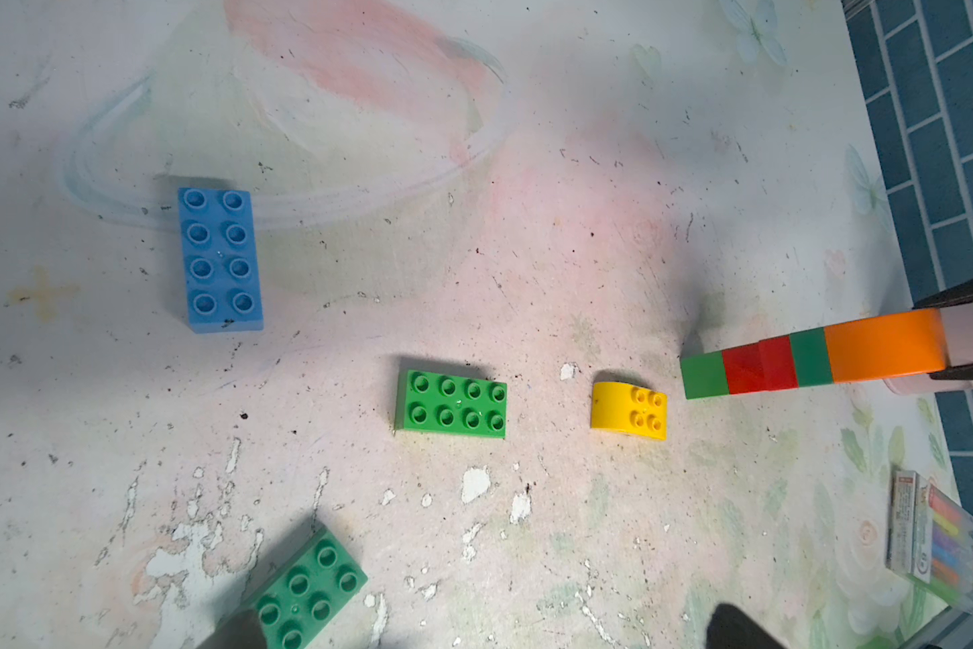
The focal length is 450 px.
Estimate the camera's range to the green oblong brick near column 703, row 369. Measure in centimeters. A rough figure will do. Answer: ~35 cm
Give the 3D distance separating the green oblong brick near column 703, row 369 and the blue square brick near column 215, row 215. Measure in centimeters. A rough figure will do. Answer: ~33 cm
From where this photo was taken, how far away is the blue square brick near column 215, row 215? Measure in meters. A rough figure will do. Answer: ~0.22 m
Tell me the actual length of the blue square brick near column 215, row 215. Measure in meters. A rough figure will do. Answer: ~0.07 m
